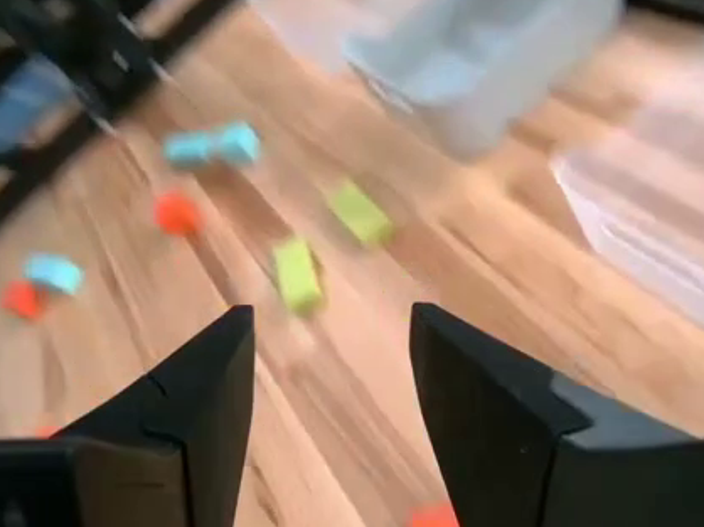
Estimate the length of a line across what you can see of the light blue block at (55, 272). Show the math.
Actual span: about 6.8 cm
Opposite edges: (28, 264), (81, 280)
Span in pixels = sqrt((81 - 28)^2 + (280 - 264)^2) = 55 px
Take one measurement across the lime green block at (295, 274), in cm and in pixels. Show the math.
Actual span: about 6.4 cm
Opposite edges: (287, 241), (305, 311)
Span in pixels = sqrt((305 - 287)^2 + (311 - 241)^2) = 72 px
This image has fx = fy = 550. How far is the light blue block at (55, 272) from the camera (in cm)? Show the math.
Distance from the camera = focal length * actual span / span in pixels = 550 * 6.8 / 55 = 68.0 cm
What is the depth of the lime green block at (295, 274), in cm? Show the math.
Distance from the camera = focal length * actual span / span in pixels = 550 * 6.4 / 72 = 48.9 cm
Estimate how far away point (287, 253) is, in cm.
47.2
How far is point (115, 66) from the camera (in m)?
0.745
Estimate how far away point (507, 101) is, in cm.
41.5
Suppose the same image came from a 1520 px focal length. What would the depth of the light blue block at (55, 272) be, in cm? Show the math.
Distance from the camera = focal length * actual span / span in pixels = 1520 * 6.8 / 55 = 187.9 cm
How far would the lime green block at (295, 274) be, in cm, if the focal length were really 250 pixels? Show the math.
Distance from the camera = focal length * actual span / span in pixels = 250 * 6.4 / 72 = 22.2 cm
